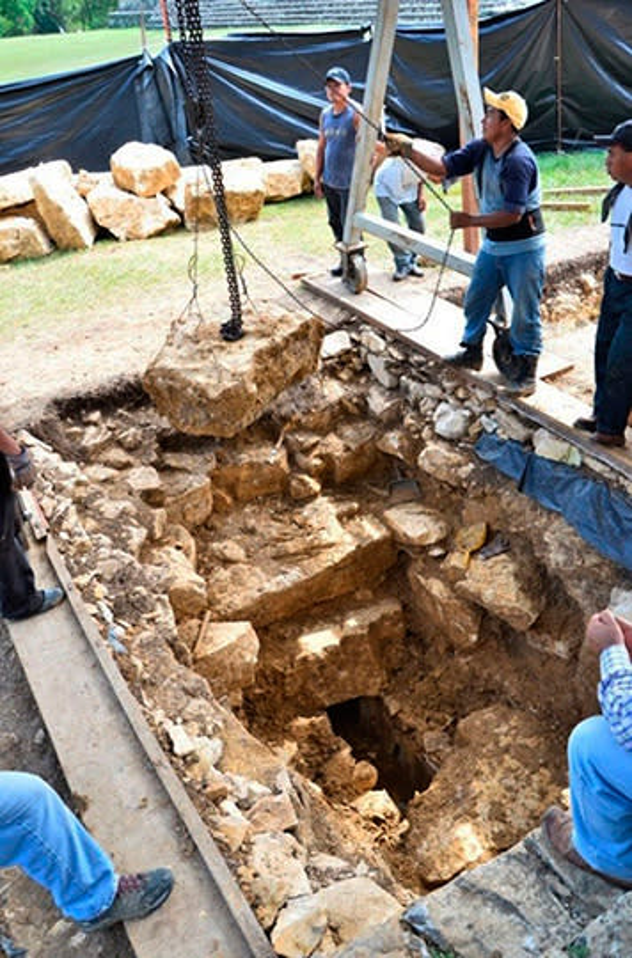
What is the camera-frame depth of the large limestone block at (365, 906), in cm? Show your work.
Edges: (331, 933), (395, 898)
Physical size parallel to the image plane ≈ 28.0 cm
Size in the image = √((395 − 331)² + (933 − 898)²) = 73 px
Focal length ≈ 850 px
Distance from the camera = focal length × physical size ÷ size in the image = 850 × 28.0 ÷ 73 = 326.0 cm
